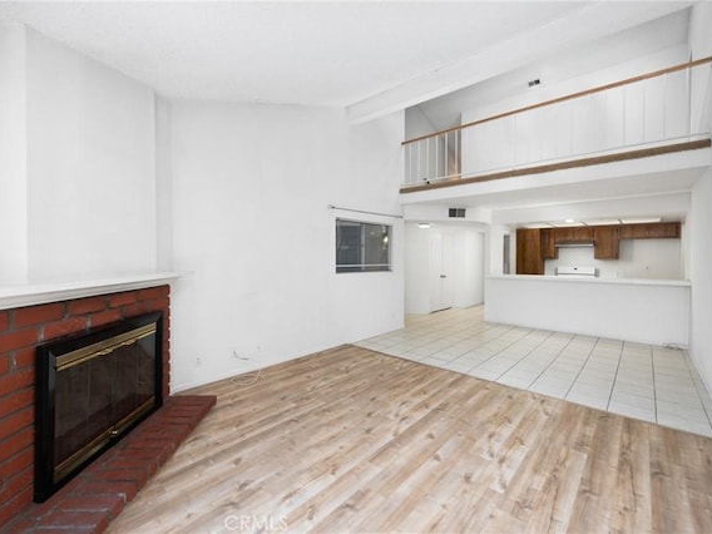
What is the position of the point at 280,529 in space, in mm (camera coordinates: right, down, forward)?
(-374, 1291, 1619)

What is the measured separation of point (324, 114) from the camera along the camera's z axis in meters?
4.68

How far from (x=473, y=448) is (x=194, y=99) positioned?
403 cm

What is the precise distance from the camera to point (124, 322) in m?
2.40

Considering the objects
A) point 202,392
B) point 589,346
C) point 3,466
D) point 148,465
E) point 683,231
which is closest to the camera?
point 3,466

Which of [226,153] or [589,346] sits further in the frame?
[589,346]

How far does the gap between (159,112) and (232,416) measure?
2.89 m

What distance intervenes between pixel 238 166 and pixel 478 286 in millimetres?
7787

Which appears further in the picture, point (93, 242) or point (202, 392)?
point (202, 392)

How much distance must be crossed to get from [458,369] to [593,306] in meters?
3.31

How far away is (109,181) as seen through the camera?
2508mm

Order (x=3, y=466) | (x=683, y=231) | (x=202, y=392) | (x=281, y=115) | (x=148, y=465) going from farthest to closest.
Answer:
(x=683, y=231) → (x=281, y=115) → (x=202, y=392) → (x=148, y=465) → (x=3, y=466)

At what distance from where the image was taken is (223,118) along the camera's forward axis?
141 inches

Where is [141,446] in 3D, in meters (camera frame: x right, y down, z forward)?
(-1.45, 1.21, 2.22)

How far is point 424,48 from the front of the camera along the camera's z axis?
2758 millimetres

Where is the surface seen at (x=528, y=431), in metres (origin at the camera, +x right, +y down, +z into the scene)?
(1.33, 1.28, 2.54)

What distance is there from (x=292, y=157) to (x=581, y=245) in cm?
771

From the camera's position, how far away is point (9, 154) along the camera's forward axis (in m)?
1.93

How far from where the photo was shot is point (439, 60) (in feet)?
9.76

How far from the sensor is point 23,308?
171cm

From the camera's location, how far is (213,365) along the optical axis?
11.7 ft

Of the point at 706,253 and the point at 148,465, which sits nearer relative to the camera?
the point at 148,465

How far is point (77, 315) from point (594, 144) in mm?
8087
